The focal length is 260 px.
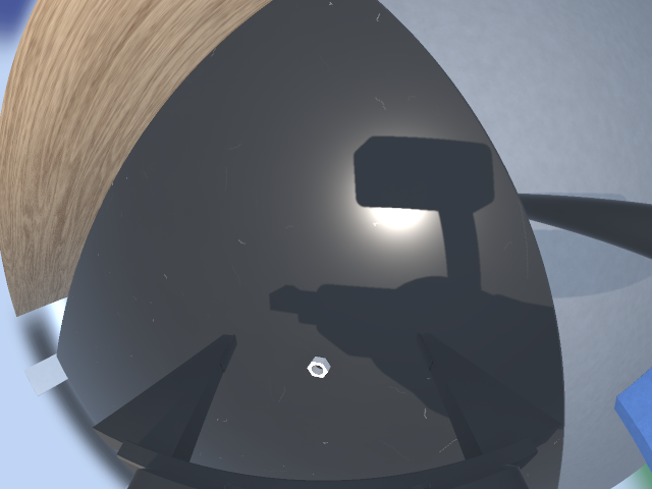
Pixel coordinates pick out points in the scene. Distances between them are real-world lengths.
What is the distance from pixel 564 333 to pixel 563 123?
96.7cm

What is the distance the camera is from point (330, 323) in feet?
0.519

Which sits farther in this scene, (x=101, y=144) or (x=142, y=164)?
(x=101, y=144)

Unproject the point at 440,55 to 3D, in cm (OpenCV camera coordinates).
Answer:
(47.0, -77.5, 79.0)

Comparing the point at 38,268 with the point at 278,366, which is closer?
the point at 278,366

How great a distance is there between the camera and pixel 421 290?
5.40 inches

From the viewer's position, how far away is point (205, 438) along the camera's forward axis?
25.6 cm

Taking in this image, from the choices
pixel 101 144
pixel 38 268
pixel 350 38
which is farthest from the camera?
pixel 38 268

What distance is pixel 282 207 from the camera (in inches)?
5.99

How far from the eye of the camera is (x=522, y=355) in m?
0.123

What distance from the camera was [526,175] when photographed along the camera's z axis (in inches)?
31.13

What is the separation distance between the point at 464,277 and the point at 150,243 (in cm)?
24.8

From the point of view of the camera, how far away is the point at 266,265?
0.537ft

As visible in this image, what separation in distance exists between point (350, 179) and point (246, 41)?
0.421ft

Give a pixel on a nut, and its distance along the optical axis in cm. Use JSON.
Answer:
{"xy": [317, 370], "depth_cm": 16.6}

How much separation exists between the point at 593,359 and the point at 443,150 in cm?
169.1

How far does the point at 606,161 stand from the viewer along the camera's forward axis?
0.621m

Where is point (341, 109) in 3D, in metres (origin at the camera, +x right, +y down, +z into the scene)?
(0.009, -0.075, 0.130)
